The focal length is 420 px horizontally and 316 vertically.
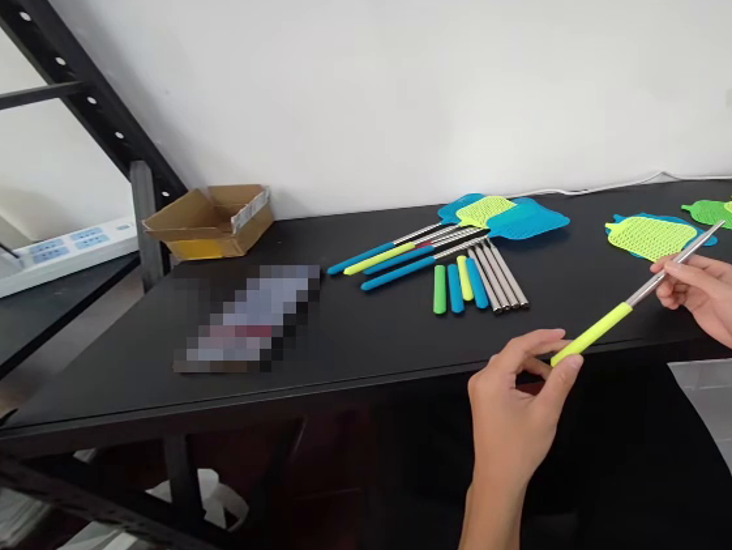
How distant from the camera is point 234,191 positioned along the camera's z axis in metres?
0.784

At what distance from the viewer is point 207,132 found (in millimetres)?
702

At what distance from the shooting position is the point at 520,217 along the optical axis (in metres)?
0.575

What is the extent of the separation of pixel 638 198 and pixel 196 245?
65.7 centimetres

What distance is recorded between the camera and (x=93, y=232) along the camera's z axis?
80.3 centimetres

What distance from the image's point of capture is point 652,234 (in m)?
0.468

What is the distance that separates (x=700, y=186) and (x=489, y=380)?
0.582 metres

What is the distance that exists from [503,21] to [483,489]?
2.271 ft

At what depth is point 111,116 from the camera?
668 millimetres

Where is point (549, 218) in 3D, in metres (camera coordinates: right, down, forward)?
(0.250, -0.098, 0.551)

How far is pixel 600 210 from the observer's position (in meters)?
0.554

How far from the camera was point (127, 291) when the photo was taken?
28.74 inches

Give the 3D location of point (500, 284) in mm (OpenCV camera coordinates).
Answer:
(148, 19, 475)

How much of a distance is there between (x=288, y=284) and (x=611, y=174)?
0.526m

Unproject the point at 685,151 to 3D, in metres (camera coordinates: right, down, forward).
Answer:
(0.513, -0.259, 0.536)

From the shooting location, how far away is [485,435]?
1.103 feet

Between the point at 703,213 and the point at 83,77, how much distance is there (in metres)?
0.836
